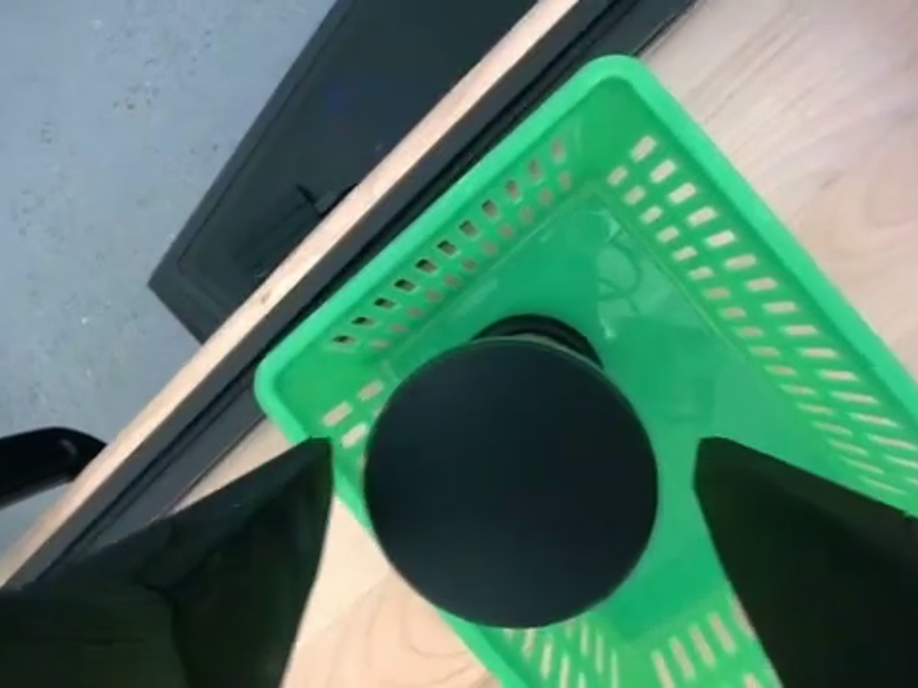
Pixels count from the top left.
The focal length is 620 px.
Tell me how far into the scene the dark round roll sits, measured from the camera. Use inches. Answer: Around 3.8 inches.
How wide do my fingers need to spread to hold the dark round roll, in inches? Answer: It's about 1.8 inches across.
